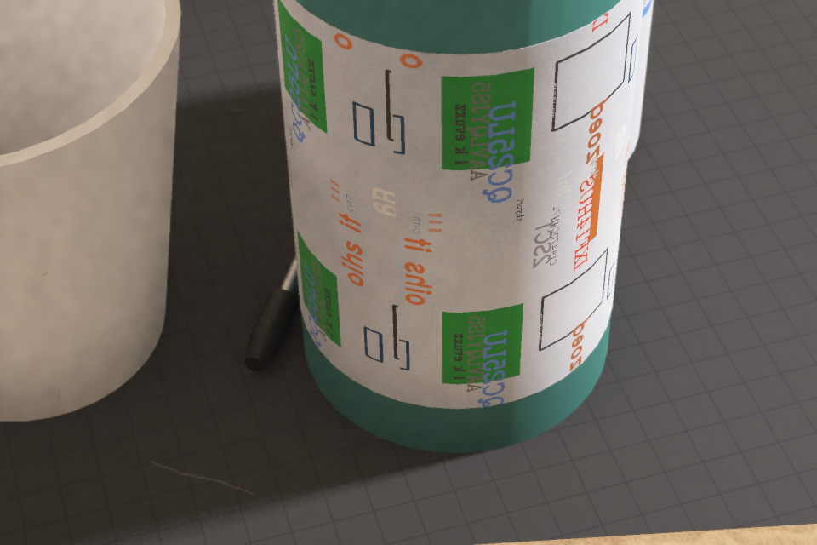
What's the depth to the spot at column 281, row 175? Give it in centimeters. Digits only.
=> 43.3
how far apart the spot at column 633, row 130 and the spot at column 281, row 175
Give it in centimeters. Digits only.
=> 8.8
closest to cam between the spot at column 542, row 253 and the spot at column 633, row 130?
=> spot at column 542, row 253
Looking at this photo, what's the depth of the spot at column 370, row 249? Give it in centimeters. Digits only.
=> 33.3
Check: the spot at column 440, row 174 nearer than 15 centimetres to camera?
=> No
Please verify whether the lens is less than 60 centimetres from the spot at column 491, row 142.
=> Yes
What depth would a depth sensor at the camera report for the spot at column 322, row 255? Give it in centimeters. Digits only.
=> 34.7
